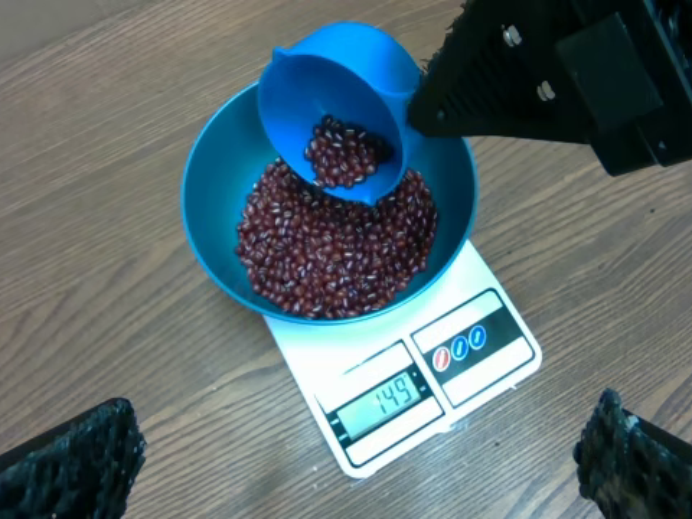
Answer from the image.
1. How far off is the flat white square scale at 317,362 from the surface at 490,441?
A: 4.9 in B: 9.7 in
A: 4.9 in
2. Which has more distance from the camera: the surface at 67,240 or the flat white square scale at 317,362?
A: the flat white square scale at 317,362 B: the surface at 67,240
B: the surface at 67,240
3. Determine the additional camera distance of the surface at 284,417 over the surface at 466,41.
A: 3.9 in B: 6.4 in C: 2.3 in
B: 6.4 in
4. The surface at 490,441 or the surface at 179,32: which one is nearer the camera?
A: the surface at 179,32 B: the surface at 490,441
B: the surface at 490,441
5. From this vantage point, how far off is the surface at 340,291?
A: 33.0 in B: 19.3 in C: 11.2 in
C: 11.2 in
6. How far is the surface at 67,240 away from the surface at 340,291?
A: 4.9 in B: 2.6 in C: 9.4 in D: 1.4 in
C: 9.4 in
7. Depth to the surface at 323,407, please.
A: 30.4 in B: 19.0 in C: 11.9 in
C: 11.9 in
